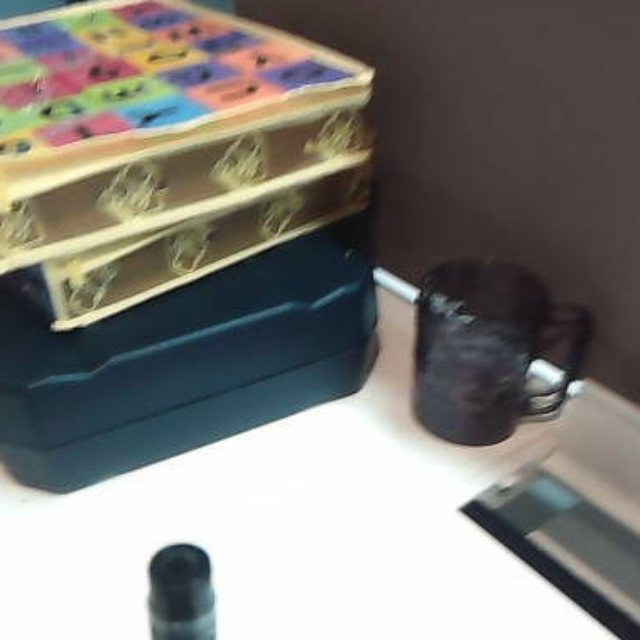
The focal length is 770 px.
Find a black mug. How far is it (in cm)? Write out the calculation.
Position in the image: (490, 318)
Endpoints: (499, 439), (506, 263)
Apparent size = sqrt((506 - 499)^2 + (439 - 263)^2) = 176 px
True size ≈ 11.2 cm
Depth = focal length * true size / apparent size = 770 * 11.2 / 176 = 49.0 cm
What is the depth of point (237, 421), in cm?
51.3
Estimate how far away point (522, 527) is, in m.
0.449
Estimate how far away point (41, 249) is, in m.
0.436
